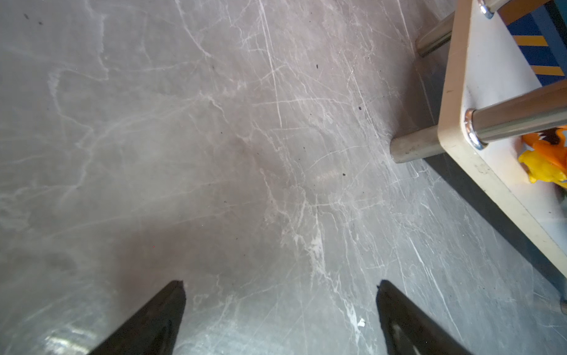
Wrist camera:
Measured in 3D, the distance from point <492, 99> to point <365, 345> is 0.227 m.
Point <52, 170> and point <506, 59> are 0.387 m apart.
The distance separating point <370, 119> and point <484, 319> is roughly 0.260 m.
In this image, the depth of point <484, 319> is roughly 0.248 m.
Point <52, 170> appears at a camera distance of 0.097 m.
